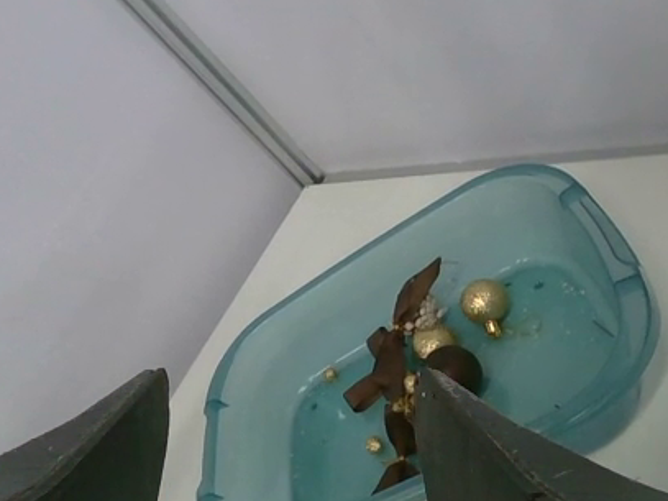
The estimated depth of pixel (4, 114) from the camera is 69.7 centimeters.
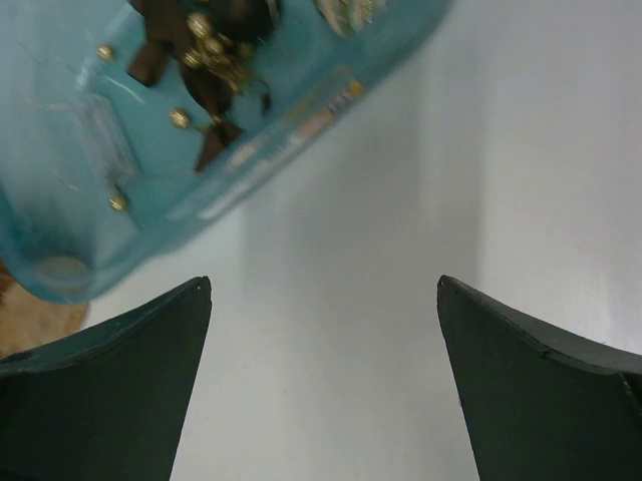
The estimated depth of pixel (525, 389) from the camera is 8.5 centimeters.
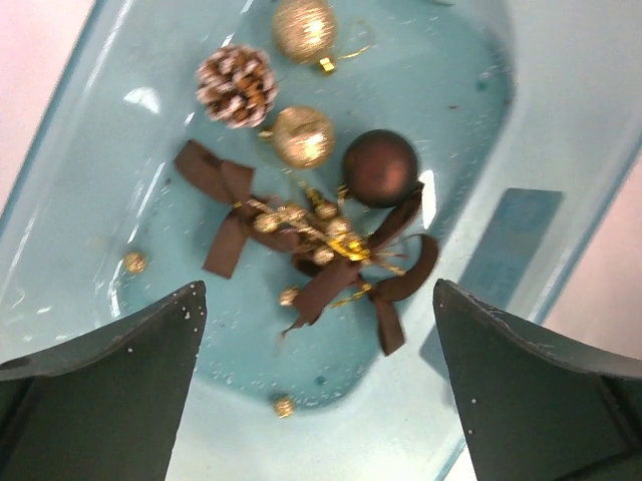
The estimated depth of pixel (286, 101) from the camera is 25.1 centimeters.
